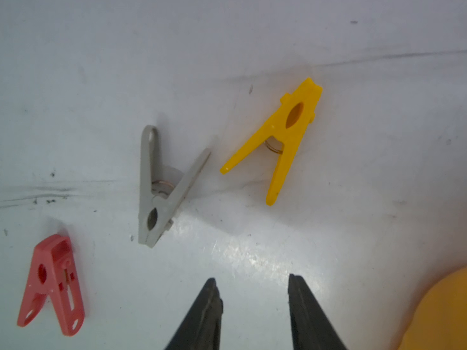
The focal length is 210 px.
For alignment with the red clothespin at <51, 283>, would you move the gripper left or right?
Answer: Left
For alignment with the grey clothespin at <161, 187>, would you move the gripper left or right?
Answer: Left
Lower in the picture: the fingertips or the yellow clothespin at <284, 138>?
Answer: The fingertips
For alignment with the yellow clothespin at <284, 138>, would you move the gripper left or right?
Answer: Right
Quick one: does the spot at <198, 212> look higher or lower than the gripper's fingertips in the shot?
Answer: Higher
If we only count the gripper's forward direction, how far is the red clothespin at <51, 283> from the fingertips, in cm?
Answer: Roughly 1.2cm
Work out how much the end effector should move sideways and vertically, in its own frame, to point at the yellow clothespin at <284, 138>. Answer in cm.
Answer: Right 1.7cm and up 5.4cm
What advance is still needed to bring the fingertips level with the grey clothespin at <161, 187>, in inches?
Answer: Roughly 1.2in
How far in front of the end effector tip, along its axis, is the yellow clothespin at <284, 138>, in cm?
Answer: Roughly 2.8cm
